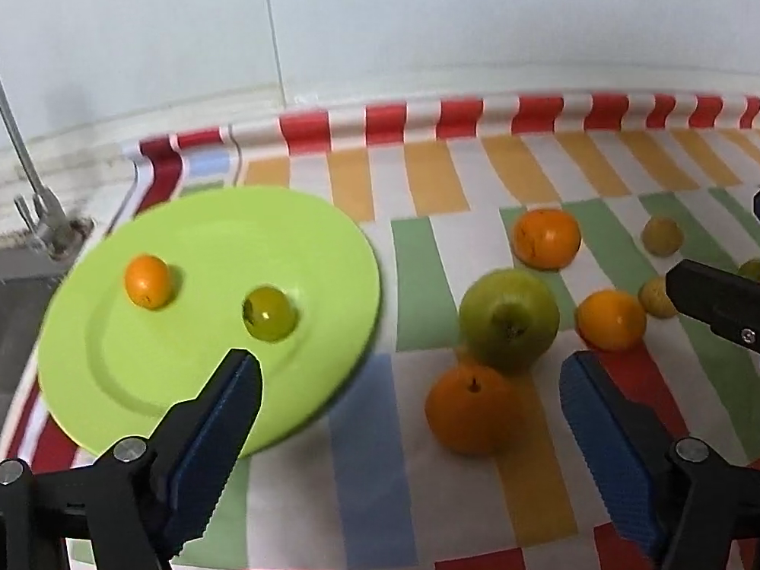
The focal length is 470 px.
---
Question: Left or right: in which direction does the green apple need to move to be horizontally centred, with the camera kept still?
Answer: Left

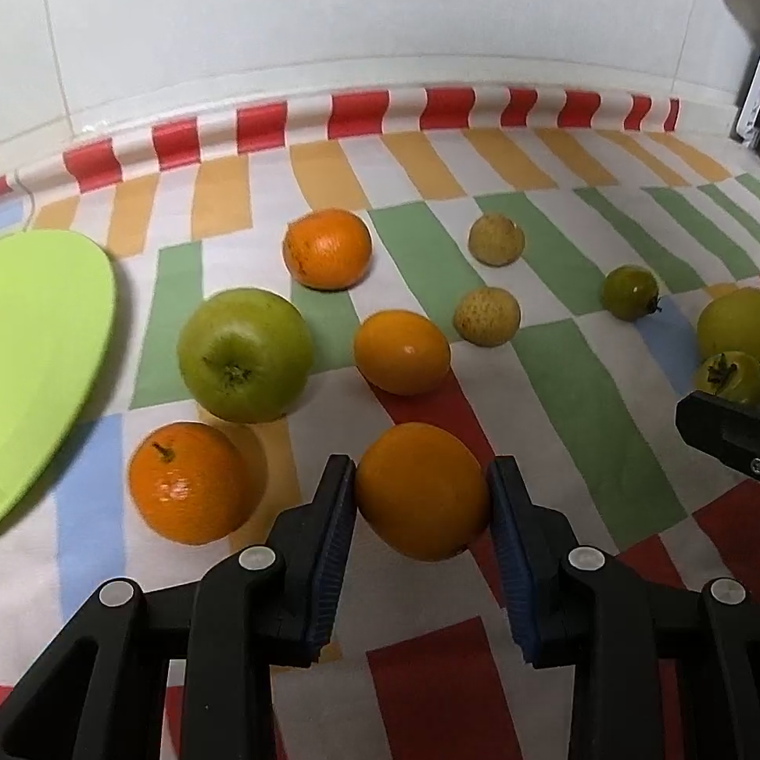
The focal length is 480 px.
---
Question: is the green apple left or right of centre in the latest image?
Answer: Left

